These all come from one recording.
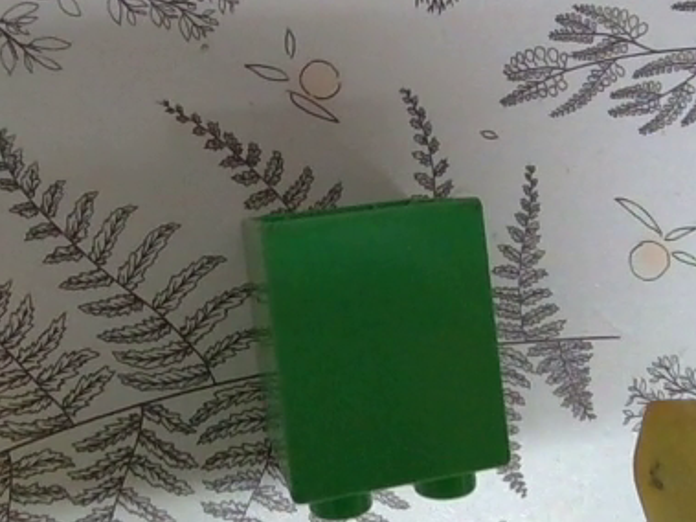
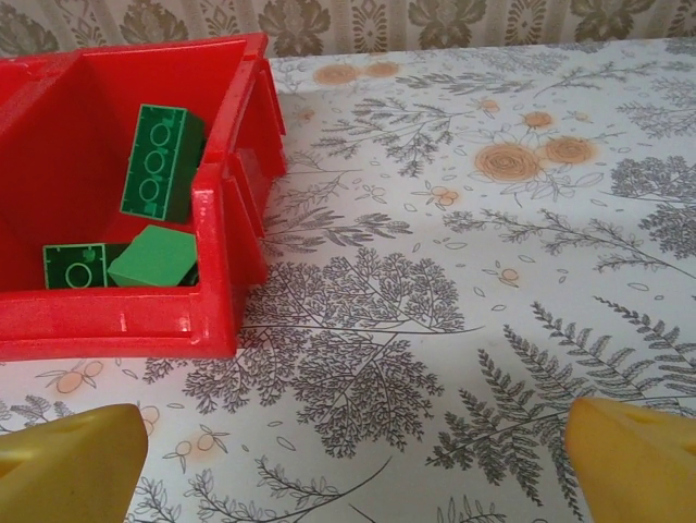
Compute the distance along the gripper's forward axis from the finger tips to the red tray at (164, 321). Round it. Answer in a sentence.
Along where the gripper points, the separation between its tips and the red tray at (164, 321) is 7 centimeters.
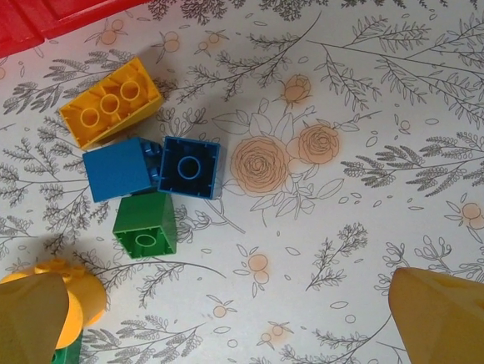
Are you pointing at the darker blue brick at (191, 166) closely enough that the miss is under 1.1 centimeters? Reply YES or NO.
NO
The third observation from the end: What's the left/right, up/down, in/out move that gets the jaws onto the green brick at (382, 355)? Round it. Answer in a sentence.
The gripper-frame move from the fingertips to the green brick at (382, 355) is 1 centimeter to the right, 1 centimeter up and 1 centimeter forward.
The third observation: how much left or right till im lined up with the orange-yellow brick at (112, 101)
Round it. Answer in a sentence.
The lateral offset of the orange-yellow brick at (112, 101) from the gripper fingertips is 7 centimeters to the left.
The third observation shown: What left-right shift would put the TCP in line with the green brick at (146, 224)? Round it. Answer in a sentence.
The off-center distance of the green brick at (146, 224) from the gripper centerline is 5 centimeters to the left.
